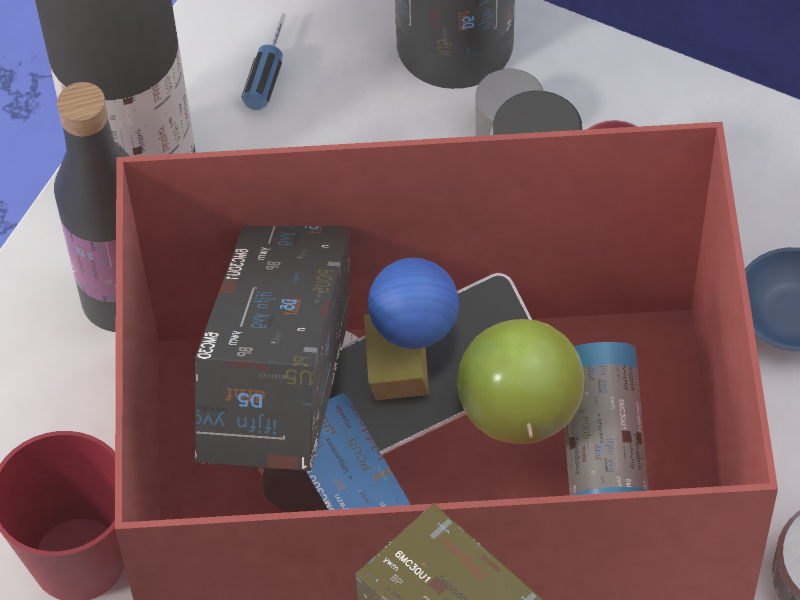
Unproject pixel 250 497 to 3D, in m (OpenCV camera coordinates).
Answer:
(-0.100, 0.132, 1.713)

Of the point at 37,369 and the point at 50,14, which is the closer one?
the point at 50,14

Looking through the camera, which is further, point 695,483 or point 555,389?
point 695,483

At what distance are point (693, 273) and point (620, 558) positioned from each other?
0.284 metres

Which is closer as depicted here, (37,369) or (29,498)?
(29,498)

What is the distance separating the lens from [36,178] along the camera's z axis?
300.3 centimetres

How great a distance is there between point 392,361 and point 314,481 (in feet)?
0.296

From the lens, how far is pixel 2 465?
1.625m

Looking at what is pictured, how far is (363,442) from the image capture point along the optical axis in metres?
1.637

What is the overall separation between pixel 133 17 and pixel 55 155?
140.0cm

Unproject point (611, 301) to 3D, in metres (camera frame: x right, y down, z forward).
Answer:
(0.146, 0.001, 1.768)

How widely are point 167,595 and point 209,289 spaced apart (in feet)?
0.868

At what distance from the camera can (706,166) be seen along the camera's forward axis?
64.36 inches

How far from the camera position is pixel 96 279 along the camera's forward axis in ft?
5.680

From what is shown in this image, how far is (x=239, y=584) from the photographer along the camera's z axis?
153.0 cm

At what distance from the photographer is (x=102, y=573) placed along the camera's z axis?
64.85 inches

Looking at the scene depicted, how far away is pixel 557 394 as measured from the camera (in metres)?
1.577
